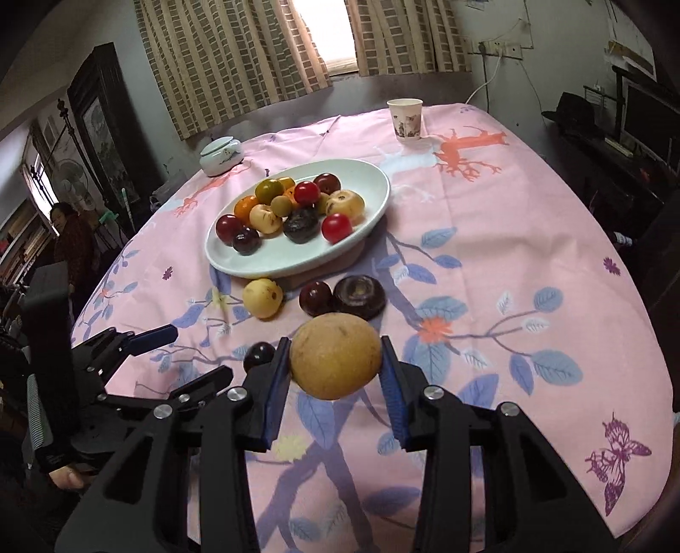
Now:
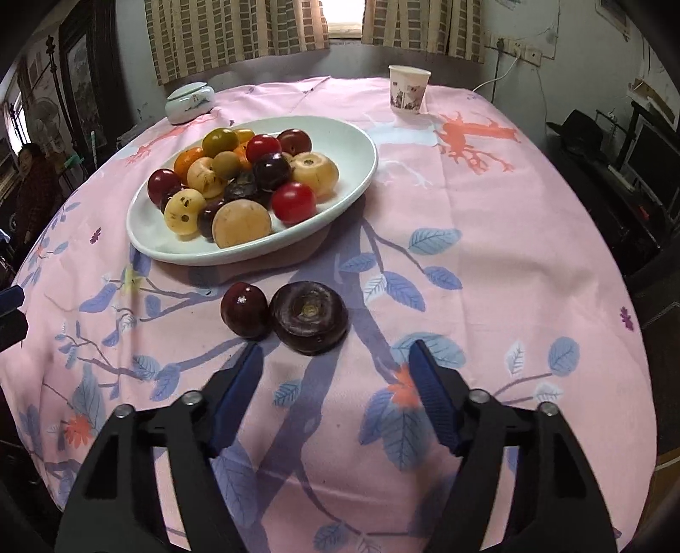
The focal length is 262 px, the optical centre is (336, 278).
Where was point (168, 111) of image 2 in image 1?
[203, 165]
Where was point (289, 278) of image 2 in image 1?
[342, 276]
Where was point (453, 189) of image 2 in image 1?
[451, 198]
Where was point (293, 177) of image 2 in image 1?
[333, 210]
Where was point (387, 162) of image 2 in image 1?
[399, 187]
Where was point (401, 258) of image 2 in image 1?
[417, 253]
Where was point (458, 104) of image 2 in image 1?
[452, 121]
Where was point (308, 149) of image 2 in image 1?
[339, 188]
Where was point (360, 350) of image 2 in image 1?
[395, 313]
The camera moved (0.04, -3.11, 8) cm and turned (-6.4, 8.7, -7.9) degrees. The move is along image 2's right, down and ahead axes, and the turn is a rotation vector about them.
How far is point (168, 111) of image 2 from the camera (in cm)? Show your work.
Match in image 1: (203, 165)
Lens distortion: too large to triangulate
Estimated depth ≈ 45.6 cm
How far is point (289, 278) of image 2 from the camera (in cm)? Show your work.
Match in image 1: (342, 276)
Lens distortion: small
Corrected for the turn = (342, 276) rotated by (6.4, -8.7, 7.9) degrees = (304, 245)
Disparity in y = 245 - 278 = -33 px
Pixels from centre = 245 - 278 = -33 px
Depth = (focal length × move down - pixels from centre × move ahead) / disparity = (262 × (-3.11) - (-33) × 8) / (-33) = (-814.82 - (-264)) / (-33) = -550.82 / (-33) = 16.7 cm
